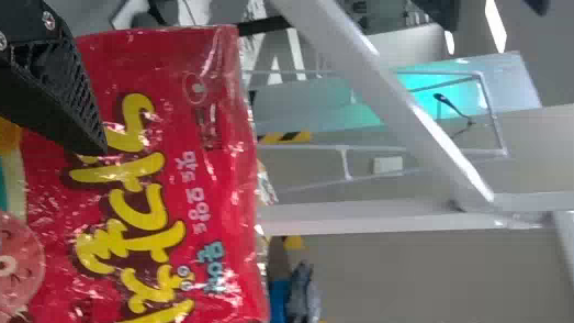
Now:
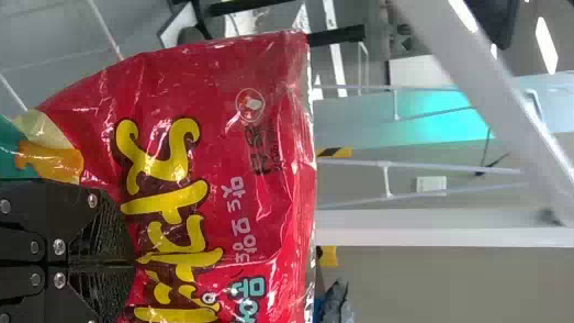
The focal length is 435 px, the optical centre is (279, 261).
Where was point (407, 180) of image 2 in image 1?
[365, 162]
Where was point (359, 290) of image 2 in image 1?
[324, 274]
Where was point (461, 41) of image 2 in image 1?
[370, 76]
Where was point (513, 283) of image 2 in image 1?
[467, 256]
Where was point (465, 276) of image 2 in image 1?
[423, 251]
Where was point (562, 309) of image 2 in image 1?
[512, 277]
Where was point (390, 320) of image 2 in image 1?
[355, 297]
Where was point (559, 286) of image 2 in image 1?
[508, 256]
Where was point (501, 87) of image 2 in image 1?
[404, 108]
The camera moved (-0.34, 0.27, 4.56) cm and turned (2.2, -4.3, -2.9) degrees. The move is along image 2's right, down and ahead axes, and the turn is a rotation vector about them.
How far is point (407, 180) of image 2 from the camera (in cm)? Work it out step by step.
Match in image 1: (365, 162)
Lens distortion: small
Without the rotation = (365, 162) rotated by (-2.2, 4.3, 2.9) degrees = (403, 183)
Disparity in x = 403 − 407 = -4 px, too small to triangulate
Depth by eye ≈ 175.6 cm
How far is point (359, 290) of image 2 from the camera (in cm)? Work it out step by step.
Match in image 1: (324, 274)
Lens distortion: small
Without the rotation = (324, 274) rotated by (-2.2, 4.3, 2.9) degrees = (356, 294)
Disparity in y = 294 − 290 = 4 px, too small to triangulate
Depth by eye ≈ 185.0 cm
